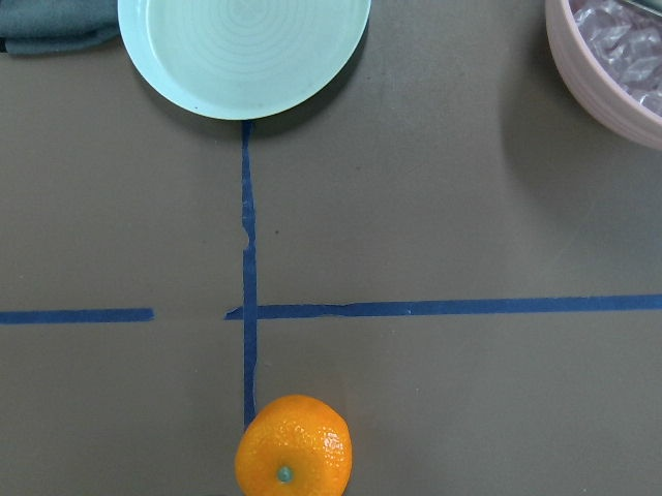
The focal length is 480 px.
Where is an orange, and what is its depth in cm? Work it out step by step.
Location: (295, 448)
Edges: (239, 445), (351, 445)
Size in pixels = 351 − 239 = 112 px
True size ≈ 7.0 cm
Depth = focal length × true size ÷ size in pixels = 480 × 7.0 ÷ 112 = 30.0 cm
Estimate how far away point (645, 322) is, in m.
0.324
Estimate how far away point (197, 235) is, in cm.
35.5
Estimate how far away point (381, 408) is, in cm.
33.5
